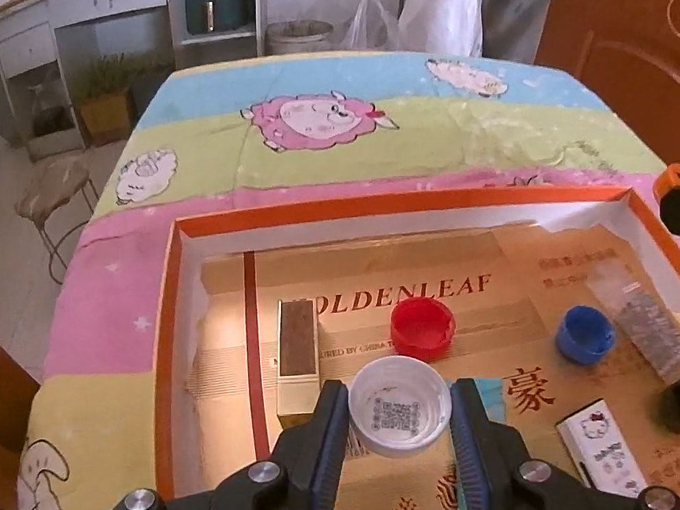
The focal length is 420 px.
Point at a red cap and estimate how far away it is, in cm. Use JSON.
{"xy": [423, 329], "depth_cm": 20.0}
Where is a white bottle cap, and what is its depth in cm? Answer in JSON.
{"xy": [400, 406], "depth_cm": 12.2}
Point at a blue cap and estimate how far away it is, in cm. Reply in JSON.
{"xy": [584, 333], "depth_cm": 20.7}
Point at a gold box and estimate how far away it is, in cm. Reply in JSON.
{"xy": [297, 360], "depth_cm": 16.9}
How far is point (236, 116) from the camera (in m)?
0.338
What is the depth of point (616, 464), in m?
0.156
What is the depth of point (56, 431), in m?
0.142
